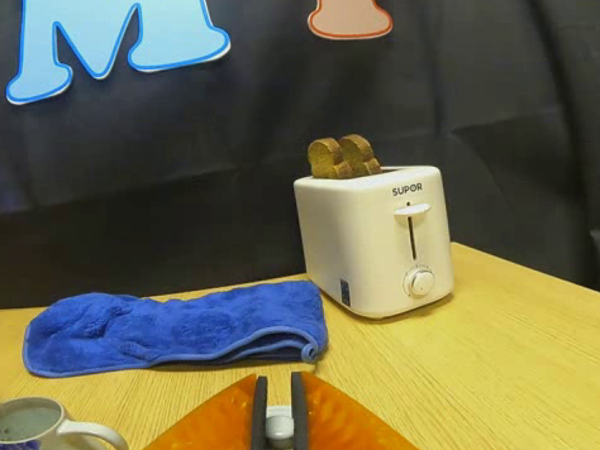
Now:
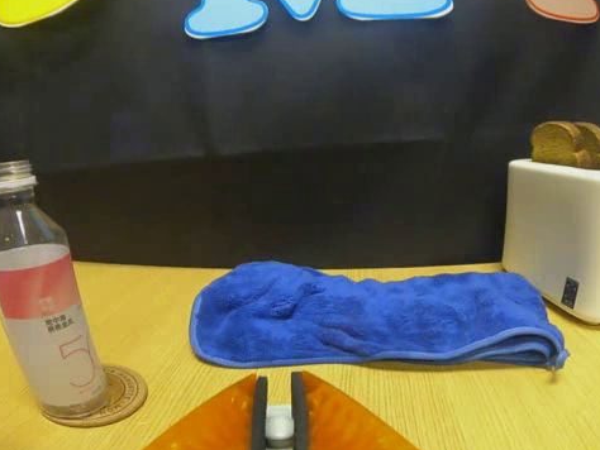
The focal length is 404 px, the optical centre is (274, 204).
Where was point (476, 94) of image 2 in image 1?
[259, 123]
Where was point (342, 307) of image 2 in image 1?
[138, 324]
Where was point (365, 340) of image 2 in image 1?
[152, 348]
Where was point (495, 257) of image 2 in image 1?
[302, 268]
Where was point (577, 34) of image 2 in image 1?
[365, 50]
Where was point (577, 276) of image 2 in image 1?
[346, 276]
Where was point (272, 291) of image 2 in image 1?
[85, 316]
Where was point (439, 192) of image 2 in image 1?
[236, 216]
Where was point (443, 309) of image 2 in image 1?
[220, 317]
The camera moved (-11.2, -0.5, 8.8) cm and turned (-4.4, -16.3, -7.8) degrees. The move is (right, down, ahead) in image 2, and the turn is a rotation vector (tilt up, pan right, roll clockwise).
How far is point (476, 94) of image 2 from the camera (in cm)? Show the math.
In image 1: (259, 123)
Lens distortion: too large to triangulate
Depth by eye ≈ 49.7 cm
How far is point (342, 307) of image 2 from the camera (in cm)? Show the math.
In image 1: (138, 324)
Lens distortion: too large to triangulate
Depth by eye ≈ 38.1 cm
